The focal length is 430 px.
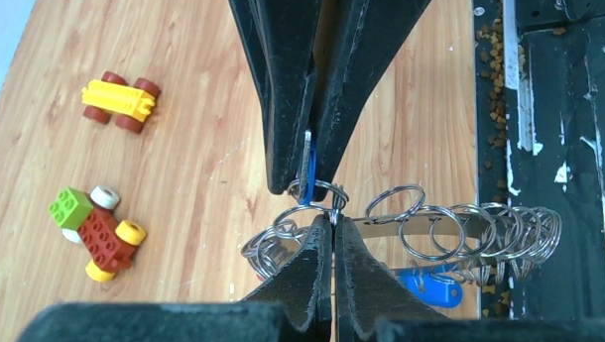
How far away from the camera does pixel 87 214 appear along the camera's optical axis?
0.461 meters

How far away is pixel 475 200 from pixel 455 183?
2.0 centimetres

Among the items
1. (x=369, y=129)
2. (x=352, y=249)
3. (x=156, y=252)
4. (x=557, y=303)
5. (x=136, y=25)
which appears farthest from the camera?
(x=136, y=25)

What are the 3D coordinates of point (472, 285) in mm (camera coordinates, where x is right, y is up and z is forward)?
(123, -84, 301)

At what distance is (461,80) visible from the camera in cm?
35.5

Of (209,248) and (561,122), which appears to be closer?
(561,122)

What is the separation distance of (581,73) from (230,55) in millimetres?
351

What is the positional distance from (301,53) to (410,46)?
31.8 centimetres

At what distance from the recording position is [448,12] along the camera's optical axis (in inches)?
15.07

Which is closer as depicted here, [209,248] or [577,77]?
[577,77]

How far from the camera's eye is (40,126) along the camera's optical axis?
2.015 feet

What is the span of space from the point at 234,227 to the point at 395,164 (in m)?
0.162

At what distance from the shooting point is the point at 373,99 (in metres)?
0.387

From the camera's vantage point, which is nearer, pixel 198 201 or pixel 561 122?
pixel 561 122

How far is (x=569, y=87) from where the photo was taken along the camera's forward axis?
1.020ft

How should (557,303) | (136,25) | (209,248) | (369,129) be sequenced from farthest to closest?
(136,25) > (209,248) > (369,129) > (557,303)

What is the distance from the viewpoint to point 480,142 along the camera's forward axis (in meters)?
0.334

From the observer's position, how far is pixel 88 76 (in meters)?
0.605

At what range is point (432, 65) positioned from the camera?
372 millimetres

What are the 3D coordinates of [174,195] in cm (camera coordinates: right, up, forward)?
(-13.2, -2.6, 45.7)

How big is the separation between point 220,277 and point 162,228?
0.309 ft

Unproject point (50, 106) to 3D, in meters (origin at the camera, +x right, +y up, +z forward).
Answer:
(-0.347, 0.089, 0.620)

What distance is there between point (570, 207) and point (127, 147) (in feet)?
1.503
